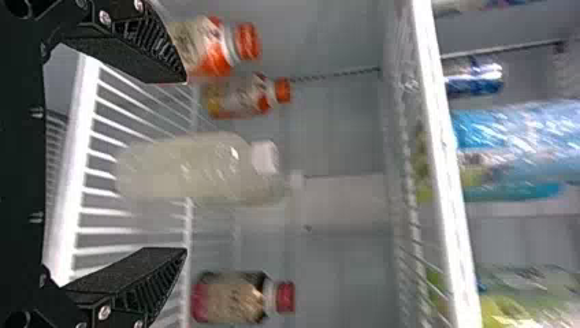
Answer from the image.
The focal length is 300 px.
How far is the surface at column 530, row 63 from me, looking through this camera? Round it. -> 49 centimeters
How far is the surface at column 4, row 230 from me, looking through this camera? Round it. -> 7 centimeters
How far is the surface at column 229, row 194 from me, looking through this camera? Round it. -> 28 centimeters
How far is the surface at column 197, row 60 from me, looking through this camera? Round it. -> 30 centimeters
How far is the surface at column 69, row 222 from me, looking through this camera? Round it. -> 23 centimeters
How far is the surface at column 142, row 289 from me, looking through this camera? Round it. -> 13 centimeters
